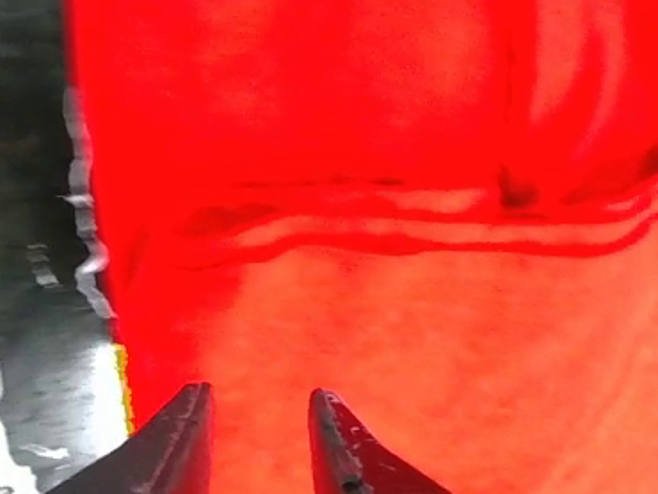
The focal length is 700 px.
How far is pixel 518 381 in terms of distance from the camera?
230 millimetres

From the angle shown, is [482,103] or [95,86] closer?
[95,86]

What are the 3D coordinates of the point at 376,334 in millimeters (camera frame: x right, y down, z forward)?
(14, 26, 205)

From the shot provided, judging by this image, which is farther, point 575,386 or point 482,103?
point 575,386

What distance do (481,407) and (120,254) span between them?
12.6 cm

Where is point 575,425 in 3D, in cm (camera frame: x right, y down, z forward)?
(8.8, 6.4, 24.9)

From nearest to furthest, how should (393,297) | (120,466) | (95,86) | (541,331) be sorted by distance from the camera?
(120,466)
(95,86)
(393,297)
(541,331)

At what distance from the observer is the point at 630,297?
0.781 ft

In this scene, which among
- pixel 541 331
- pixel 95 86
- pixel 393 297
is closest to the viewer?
pixel 95 86

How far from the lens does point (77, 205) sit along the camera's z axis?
0.573ft

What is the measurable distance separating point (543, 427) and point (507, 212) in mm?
80

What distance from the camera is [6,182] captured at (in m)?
0.166

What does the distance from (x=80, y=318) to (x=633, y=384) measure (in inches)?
7.76

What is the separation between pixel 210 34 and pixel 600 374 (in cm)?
17.2

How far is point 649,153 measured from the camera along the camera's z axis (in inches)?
9.40

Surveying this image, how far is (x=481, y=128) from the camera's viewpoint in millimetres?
213

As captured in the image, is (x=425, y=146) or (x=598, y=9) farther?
(x=598, y=9)

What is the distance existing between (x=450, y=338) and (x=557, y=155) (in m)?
0.065

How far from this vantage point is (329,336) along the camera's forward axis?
19.9 centimetres

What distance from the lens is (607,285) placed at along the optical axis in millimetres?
231

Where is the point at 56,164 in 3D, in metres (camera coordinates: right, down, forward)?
(-0.068, -0.021, 0.171)

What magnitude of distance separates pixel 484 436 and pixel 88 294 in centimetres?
13.6

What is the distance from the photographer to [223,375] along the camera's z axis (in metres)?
0.189
